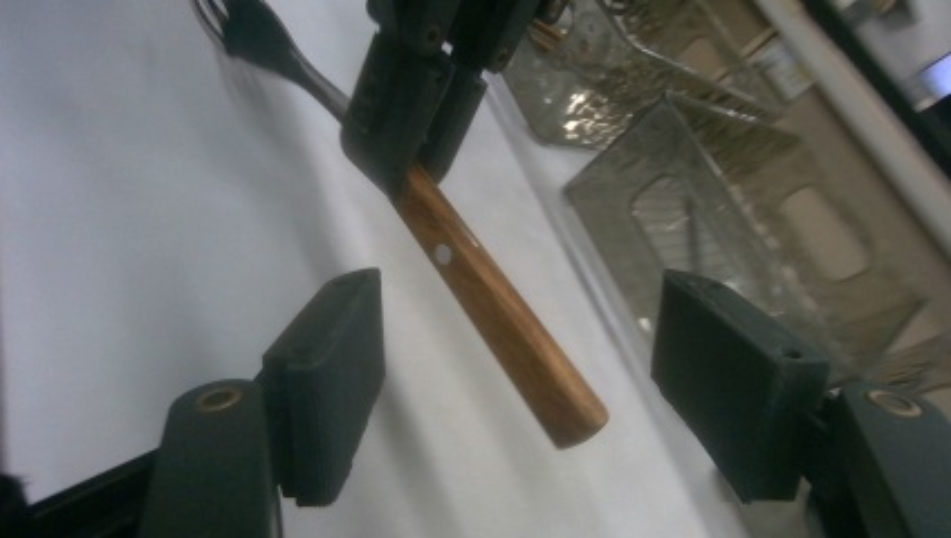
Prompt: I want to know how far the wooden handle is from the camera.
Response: 4.3 inches

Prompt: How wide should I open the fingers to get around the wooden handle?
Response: 0.5 inches

